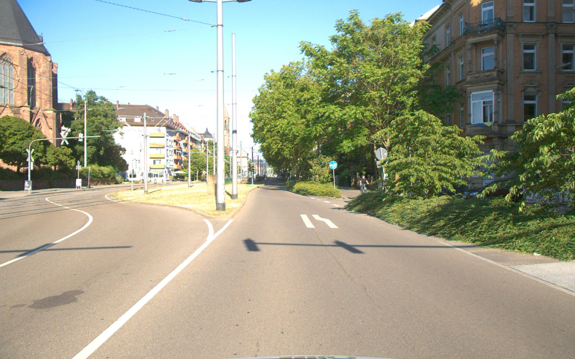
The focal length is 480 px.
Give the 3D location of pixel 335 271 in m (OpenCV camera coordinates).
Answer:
(0.75, 1.55, 8.28)

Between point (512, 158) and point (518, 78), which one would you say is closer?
point (512, 158)

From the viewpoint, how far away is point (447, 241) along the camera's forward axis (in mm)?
12104

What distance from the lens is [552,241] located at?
9.72 metres

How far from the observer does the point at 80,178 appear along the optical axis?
246ft

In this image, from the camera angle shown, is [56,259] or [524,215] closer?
[56,259]

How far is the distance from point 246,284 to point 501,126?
3418 centimetres

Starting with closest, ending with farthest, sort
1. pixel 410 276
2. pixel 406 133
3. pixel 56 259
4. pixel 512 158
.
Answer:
pixel 410 276 → pixel 56 259 → pixel 512 158 → pixel 406 133

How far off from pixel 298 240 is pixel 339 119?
89.1ft

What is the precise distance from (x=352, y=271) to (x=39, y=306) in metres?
4.83

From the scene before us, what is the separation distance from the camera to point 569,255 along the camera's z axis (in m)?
9.12

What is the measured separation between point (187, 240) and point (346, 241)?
3.94 meters

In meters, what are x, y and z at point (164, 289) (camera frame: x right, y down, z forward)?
(-1.75, 1.48, 6.60)

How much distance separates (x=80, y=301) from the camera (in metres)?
6.17

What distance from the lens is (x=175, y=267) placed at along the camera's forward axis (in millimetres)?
8367

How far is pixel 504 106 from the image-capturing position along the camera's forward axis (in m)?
36.7

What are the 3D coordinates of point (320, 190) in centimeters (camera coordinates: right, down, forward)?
(220, 102, 3720)

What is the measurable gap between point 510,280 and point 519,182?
3151mm

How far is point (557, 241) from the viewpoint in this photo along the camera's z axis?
9653 millimetres

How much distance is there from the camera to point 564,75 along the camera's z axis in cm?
3686

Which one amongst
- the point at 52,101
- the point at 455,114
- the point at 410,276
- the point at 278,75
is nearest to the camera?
the point at 410,276

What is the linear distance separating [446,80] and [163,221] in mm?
34525

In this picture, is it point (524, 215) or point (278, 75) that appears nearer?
point (524, 215)
